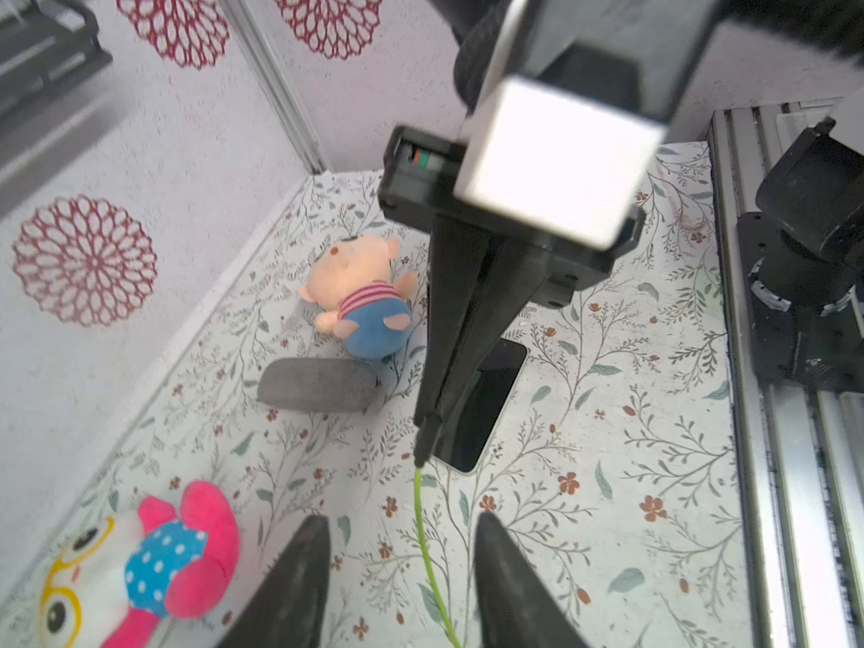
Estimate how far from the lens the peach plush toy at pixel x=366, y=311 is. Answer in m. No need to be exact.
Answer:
0.44 m.
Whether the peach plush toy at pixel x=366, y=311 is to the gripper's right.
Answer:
No.
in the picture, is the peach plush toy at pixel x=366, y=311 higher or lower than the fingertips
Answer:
Higher.
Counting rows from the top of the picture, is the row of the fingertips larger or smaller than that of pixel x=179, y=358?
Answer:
Larger.
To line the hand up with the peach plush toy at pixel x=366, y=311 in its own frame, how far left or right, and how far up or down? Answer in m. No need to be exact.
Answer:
Left: 0.05 m; down: 0.10 m.
